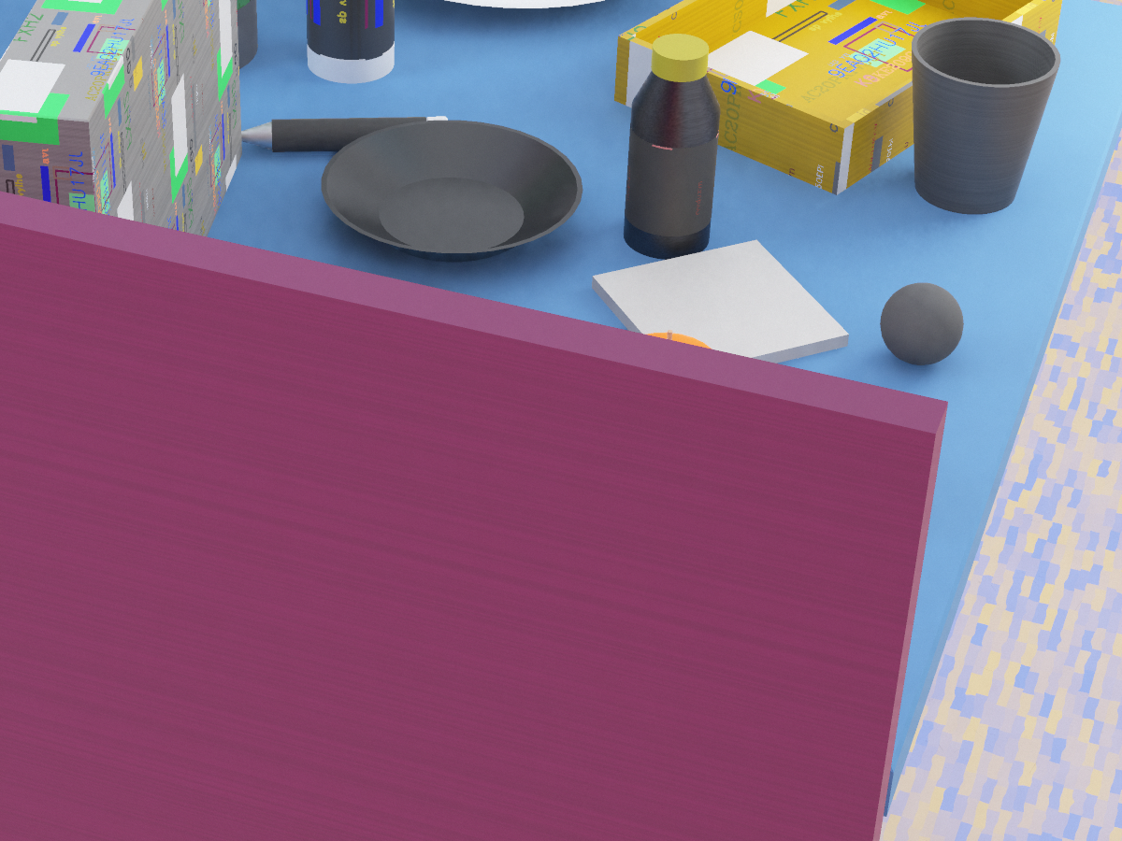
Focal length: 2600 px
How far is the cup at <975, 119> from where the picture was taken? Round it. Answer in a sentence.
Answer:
The cup at <975, 119> sits 1.4 m from the camera.
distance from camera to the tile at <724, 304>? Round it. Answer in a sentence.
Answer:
From where the picture was taken, the tile at <724, 304> is about 1.4 m away.
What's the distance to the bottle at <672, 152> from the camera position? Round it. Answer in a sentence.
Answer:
The estimated depth of the bottle at <672, 152> from the camera is 1.4 m.
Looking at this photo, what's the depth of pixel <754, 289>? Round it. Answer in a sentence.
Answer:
Pixel <754, 289> is at a depth of 1.4 m.
